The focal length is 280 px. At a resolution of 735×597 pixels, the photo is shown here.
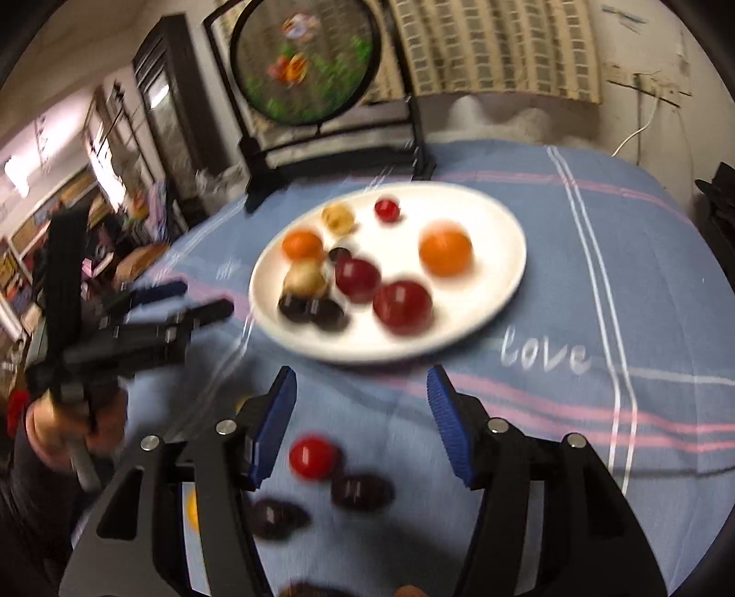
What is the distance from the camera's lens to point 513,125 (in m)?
0.755

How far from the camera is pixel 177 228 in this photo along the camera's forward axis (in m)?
1.690

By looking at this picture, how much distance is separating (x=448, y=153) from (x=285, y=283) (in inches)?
16.37

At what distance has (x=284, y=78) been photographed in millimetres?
363

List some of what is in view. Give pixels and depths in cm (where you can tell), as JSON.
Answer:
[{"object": "small red fruit", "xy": [315, 457], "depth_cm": 13.6}, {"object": "yellow fruit", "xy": [193, 512]}]

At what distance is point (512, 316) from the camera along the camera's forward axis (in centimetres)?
18.7

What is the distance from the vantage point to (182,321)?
0.150m

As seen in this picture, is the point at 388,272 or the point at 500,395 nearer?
the point at 500,395

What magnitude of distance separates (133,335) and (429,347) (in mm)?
171

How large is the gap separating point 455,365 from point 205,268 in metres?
0.377

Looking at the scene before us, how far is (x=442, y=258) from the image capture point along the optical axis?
8.57 inches

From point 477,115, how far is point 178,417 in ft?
3.692

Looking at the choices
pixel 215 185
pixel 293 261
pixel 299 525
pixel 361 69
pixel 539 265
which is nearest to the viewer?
pixel 299 525

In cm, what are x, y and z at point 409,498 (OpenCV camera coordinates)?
(2.4, 10.6, 12.4)

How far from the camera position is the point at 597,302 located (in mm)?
166

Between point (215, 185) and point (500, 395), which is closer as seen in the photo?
point (500, 395)

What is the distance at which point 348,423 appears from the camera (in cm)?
16.7

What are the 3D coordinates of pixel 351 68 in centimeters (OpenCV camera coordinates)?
(-2.0, -35.2, 32.2)
